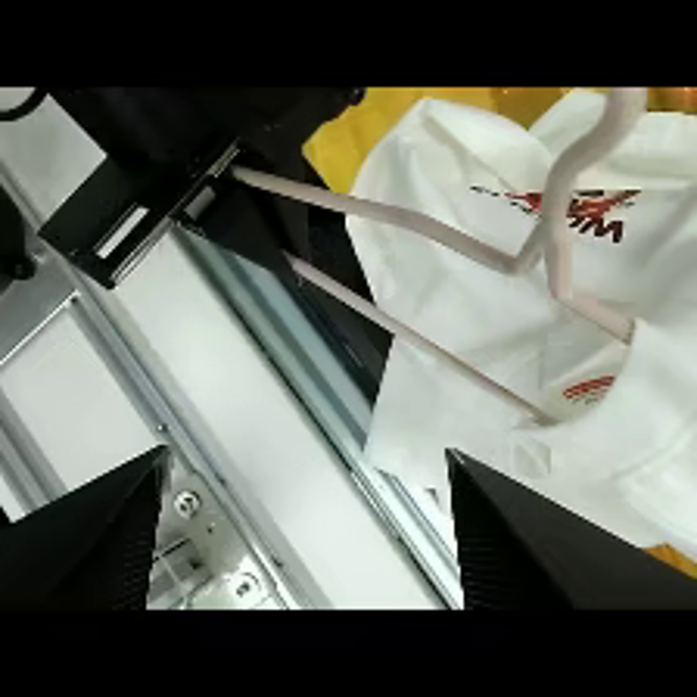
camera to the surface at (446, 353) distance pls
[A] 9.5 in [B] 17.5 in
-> B
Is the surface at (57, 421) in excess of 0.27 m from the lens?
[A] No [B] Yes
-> B
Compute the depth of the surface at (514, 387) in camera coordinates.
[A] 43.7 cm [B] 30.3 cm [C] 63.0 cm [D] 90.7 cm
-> A
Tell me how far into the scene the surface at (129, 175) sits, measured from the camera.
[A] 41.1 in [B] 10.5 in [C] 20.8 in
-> B
